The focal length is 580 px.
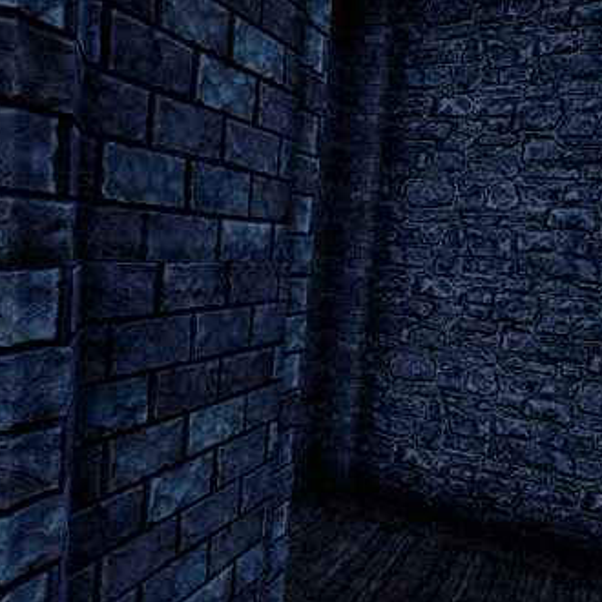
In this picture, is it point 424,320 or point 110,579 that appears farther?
point 424,320

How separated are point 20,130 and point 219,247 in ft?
3.24

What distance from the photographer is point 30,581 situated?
4.90 feet

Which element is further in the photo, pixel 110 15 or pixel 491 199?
pixel 491 199

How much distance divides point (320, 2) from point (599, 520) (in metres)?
10.3

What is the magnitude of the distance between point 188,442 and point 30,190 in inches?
46.2

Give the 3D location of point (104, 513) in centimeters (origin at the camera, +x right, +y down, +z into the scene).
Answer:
(-61, 67, 192)

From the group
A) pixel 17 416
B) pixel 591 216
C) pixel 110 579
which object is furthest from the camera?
pixel 591 216

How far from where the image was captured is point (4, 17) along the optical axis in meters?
1.28

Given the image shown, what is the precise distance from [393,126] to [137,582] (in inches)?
414

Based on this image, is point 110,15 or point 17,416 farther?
point 110,15

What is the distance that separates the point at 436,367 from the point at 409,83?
18.2ft

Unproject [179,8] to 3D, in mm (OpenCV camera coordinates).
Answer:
(-386, -958, 1924)

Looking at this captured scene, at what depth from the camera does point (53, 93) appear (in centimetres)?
140

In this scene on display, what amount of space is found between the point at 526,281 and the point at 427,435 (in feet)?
11.6

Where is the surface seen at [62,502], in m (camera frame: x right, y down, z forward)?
(-0.59, 0.50, 1.53)

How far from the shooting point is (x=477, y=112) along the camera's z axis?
10.5m

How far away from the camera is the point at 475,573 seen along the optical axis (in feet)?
30.2

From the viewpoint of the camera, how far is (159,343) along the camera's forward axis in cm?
203

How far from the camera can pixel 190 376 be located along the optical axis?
2.20m

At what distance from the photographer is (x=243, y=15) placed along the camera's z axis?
7.24 feet

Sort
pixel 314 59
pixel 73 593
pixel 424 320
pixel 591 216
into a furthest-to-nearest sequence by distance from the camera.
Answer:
pixel 424 320 > pixel 591 216 > pixel 314 59 > pixel 73 593

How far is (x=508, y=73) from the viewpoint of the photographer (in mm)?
10152
